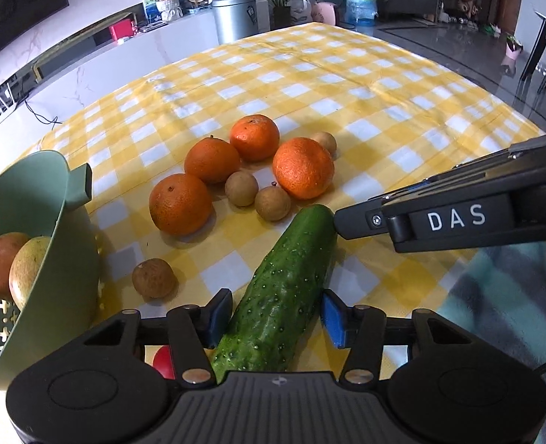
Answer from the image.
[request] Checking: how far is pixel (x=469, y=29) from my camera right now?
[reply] 2537 millimetres
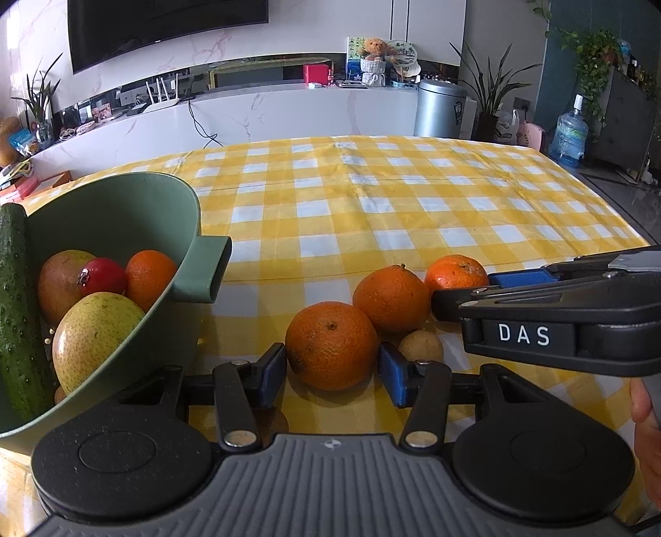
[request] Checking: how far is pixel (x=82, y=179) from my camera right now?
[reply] 388 millimetres
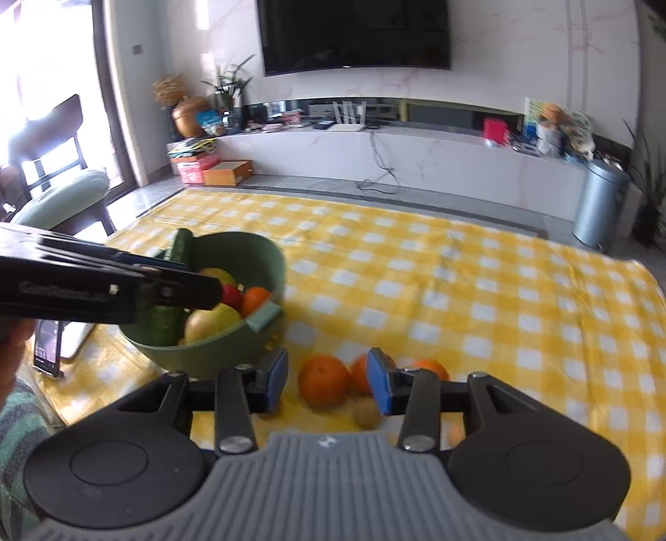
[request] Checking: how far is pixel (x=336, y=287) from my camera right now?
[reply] 405 millimetres
